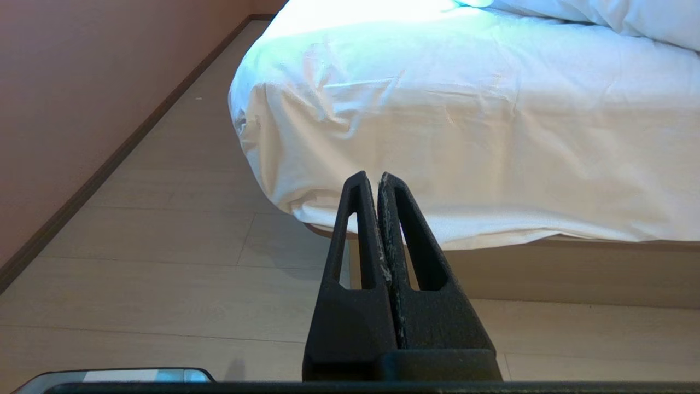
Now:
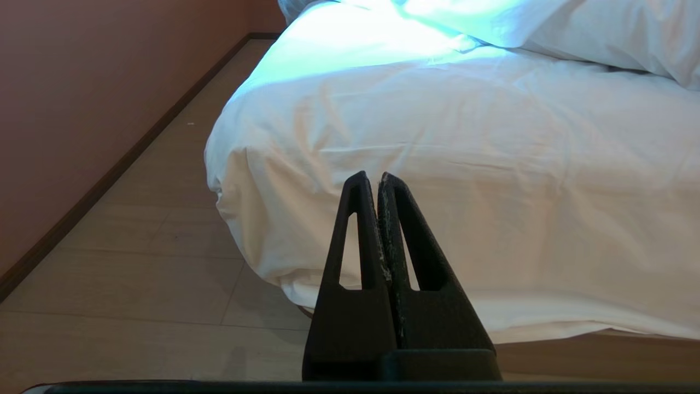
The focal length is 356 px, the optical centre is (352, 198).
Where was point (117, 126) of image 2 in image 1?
[132, 98]
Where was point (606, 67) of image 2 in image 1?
[561, 21]
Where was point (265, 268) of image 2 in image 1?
[278, 193]
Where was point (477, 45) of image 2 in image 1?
[456, 6]
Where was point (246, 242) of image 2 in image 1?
[263, 170]
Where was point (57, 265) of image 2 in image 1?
[87, 219]
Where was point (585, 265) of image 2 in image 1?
[538, 178]
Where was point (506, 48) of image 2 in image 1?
[480, 7]
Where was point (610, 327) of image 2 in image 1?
[560, 233]
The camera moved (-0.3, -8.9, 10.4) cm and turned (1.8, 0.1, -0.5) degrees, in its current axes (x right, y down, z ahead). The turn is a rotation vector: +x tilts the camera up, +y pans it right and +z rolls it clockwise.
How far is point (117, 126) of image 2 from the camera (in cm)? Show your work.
In image 1: (132, 98)
Lens distortion: small
Corrected for the turn = (132, 98) rotated by (-1.8, -0.1, 0.5) degrees = (134, 108)
Shift in y = 108 - 126 = -18 px
Pixels from centre = 108 - 198 = -90 px
Depth = (focal length * move down - pixels from centre * move ahead) / shift = (356 * (-8.9) - (-90) * 10.4) / (-18) = (-3168.4 - (-936)) / (-18) = -2232.4 / (-18) = 124.0 cm
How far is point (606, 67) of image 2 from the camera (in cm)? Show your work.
In image 1: (561, 21)
Lens distortion: small
Corrected for the turn = (561, 21) rotated by (-1.8, -0.1, 0.5) degrees = (559, 37)
Shift in x = 559 - 606 = -47 px
Pixels from centre = 559 - 352 = 207 px
Depth = (focal length * move right - pixels from centre * move ahead) / shift = (356 * (-0.3) - 207 * 10.4) / (-47) = (-106.8 - 2152.8) / (-47) = -2259.6 / (-47) = 48.1 cm
